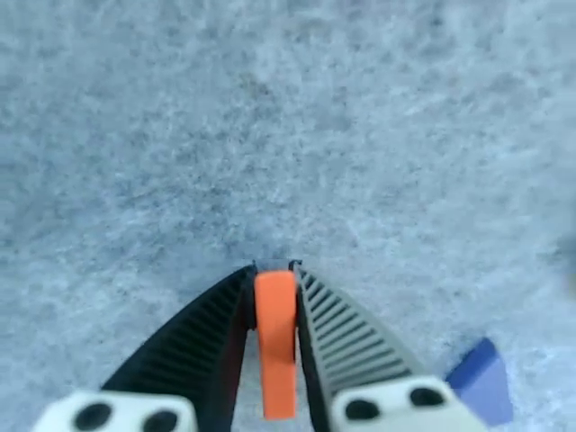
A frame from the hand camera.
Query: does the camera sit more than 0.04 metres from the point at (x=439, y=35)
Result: Yes.
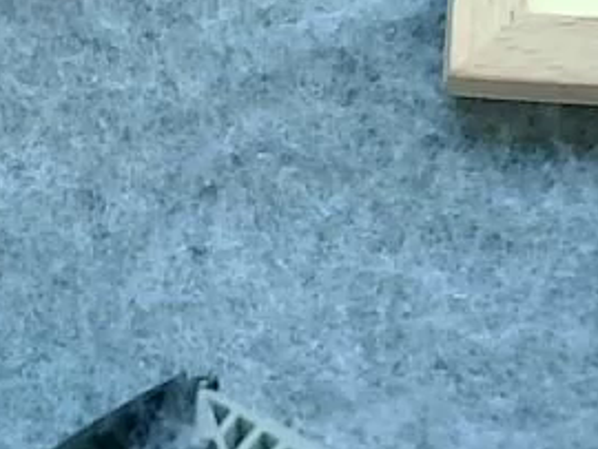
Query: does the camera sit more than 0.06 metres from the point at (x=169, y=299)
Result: Yes.
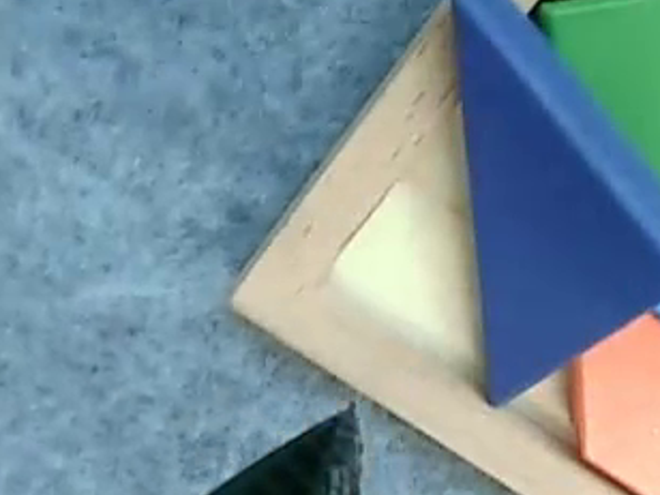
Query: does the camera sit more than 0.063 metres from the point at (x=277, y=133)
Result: Yes.
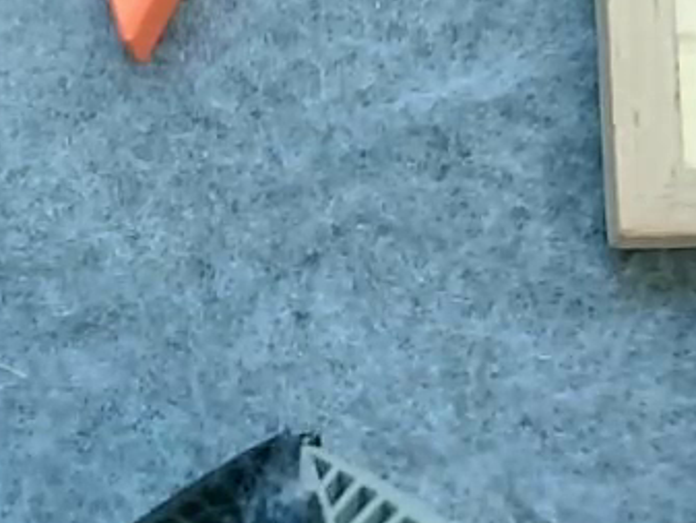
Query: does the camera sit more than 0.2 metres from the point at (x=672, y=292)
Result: No.
